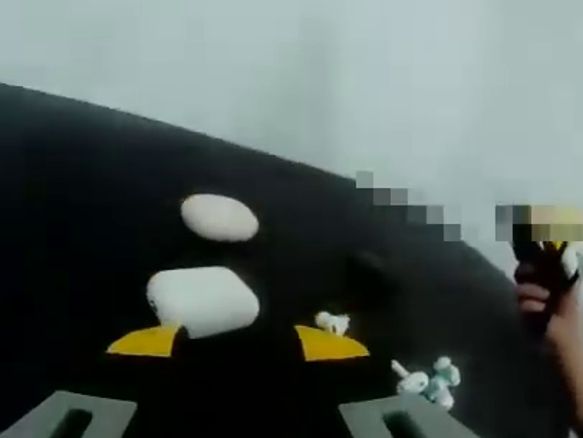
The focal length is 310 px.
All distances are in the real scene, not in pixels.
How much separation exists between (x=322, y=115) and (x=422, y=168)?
37.7cm

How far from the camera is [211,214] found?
216 mm

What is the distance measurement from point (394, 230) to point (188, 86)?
1.370 feet

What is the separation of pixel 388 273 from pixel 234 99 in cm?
38.5

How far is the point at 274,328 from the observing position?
6.88 inches

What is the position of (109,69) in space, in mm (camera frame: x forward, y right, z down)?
(384, -288, -240)

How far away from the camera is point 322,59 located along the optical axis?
0.52m

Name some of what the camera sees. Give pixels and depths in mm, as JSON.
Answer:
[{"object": "oval case", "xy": [218, 216], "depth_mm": 218}, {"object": "single white earphone", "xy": [332, 323], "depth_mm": 186}]

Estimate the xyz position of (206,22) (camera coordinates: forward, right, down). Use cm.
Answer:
(40.7, -12.9, -31.9)

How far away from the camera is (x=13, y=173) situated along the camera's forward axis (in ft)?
0.52

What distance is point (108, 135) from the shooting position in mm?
310

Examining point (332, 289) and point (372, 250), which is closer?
point (332, 289)

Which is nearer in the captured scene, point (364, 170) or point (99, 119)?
point (99, 119)

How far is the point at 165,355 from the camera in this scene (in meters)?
0.08

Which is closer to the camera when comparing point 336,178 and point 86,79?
point 86,79

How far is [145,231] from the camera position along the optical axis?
0.640 ft

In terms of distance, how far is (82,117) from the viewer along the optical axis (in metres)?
0.32

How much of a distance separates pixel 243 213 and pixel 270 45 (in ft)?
1.23
